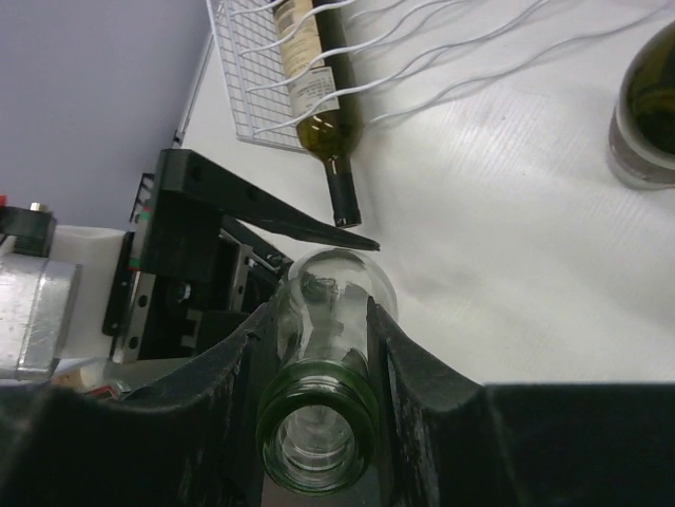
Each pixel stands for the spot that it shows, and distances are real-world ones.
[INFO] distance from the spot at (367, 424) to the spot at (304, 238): 15 cm
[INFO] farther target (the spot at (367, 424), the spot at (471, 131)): the spot at (471, 131)
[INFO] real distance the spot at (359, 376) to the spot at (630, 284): 35 cm
